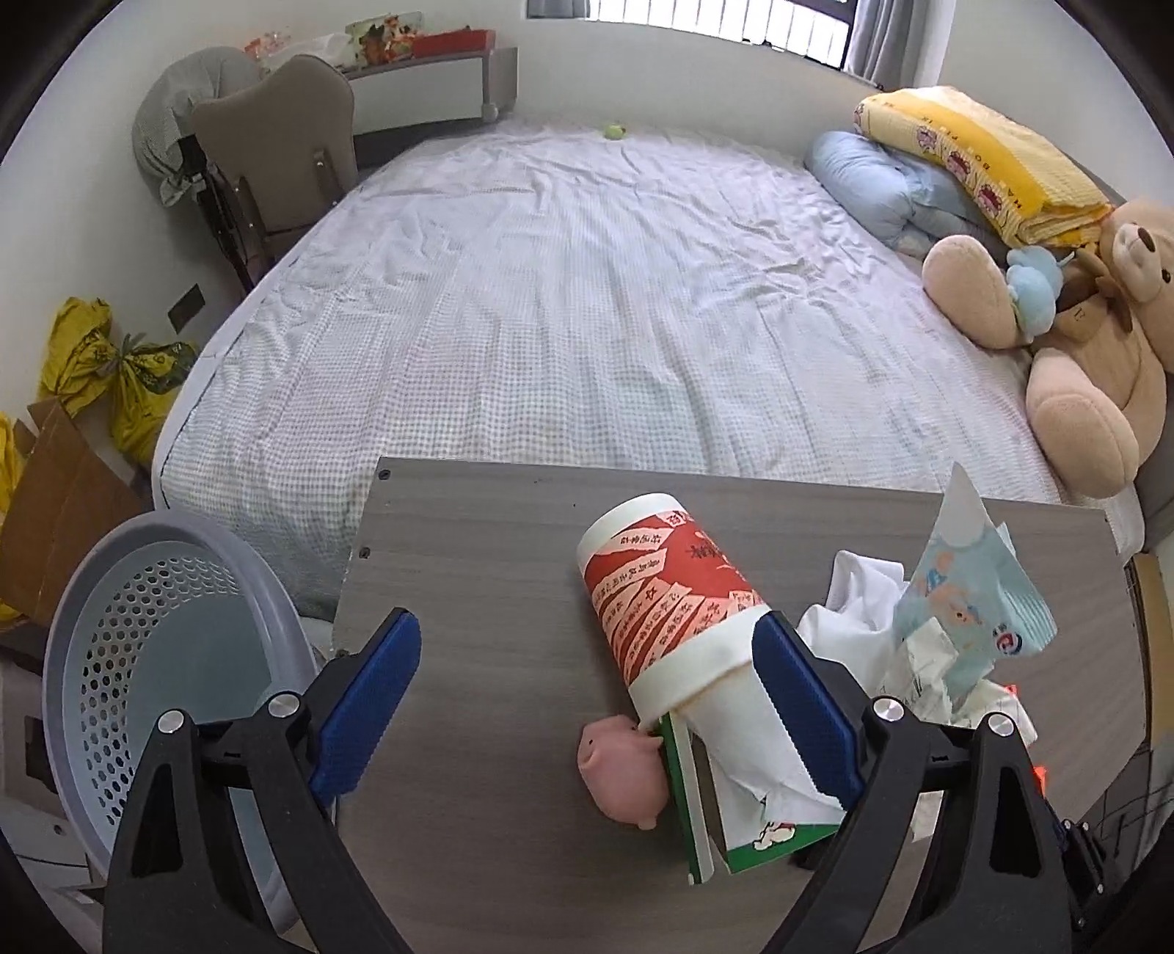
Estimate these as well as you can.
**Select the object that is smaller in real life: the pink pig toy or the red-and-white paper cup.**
the pink pig toy

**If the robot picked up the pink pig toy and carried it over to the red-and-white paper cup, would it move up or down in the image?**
up

